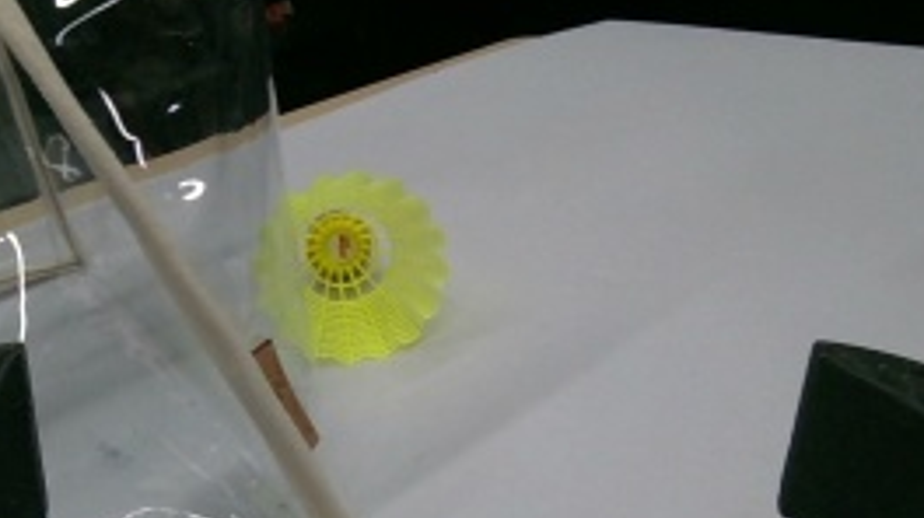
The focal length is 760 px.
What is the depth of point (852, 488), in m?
0.071
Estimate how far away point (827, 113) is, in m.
0.406
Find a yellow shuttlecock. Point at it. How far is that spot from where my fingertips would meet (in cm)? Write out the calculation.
Where the fingertips would meet: at (428, 381), depth ≈ 11.2 cm
Yellow shuttlecock: at (351, 267), depth ≈ 27.3 cm
Ahead = object depth − fingertip depth = 27.3 − 11.2 = 16.1 cm
Right of the fingertips ≈ -1.3 cm
Down from the fingertips ≈ -3.8 cm
Distance = √(ahead² + right² + down²) = √(16.1² + (-1.3)² + (-3.8)²) = 16.6 cm
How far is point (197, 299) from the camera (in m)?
0.173
